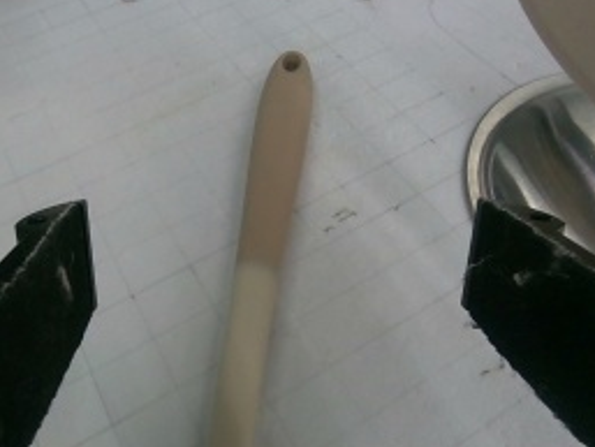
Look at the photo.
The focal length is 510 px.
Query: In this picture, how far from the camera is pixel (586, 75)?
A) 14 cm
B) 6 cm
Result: A
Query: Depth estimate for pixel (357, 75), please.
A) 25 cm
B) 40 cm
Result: A
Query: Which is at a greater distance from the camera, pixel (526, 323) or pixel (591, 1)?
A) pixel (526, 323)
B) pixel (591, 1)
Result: B
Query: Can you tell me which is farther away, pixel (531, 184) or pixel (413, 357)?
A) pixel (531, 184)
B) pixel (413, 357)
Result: A
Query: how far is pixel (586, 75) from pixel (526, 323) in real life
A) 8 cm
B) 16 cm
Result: A
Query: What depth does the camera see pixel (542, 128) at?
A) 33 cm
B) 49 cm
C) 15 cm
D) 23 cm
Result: D
